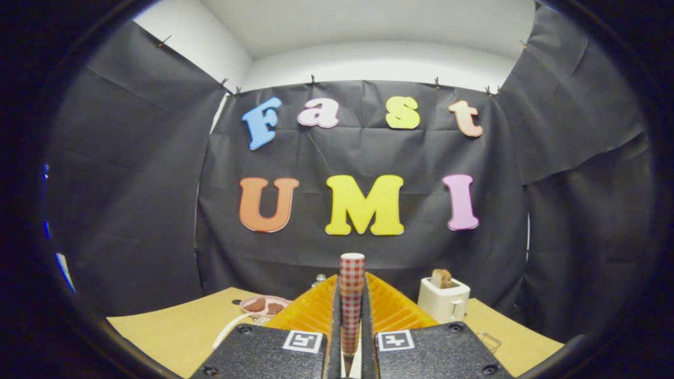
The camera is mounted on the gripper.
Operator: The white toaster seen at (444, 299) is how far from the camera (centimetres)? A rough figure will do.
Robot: 46
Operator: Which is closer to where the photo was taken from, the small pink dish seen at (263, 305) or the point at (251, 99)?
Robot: small pink dish seen at (263, 305)
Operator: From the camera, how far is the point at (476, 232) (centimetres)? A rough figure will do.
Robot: 78
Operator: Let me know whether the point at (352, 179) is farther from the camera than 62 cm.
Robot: yes
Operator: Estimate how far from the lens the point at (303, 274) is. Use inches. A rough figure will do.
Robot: 33
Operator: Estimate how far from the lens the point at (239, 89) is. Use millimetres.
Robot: 1181
